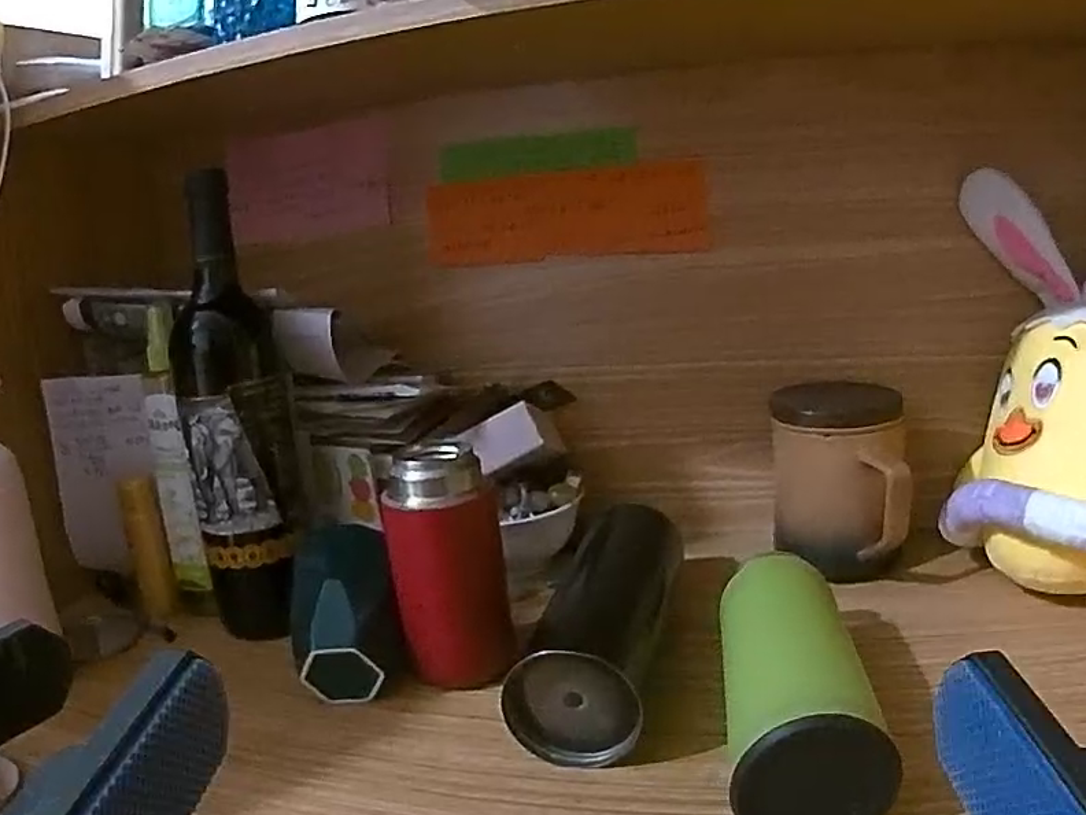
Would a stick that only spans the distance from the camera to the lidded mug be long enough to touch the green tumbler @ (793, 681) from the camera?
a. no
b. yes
b.
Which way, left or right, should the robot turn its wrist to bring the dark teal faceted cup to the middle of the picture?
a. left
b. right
a.
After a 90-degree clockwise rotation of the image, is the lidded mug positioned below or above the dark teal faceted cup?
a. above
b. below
b.
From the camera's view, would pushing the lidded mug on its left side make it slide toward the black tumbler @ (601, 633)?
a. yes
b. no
b.
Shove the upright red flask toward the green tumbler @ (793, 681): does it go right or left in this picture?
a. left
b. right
b.
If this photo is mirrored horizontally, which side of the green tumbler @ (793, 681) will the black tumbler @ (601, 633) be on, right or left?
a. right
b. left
a.
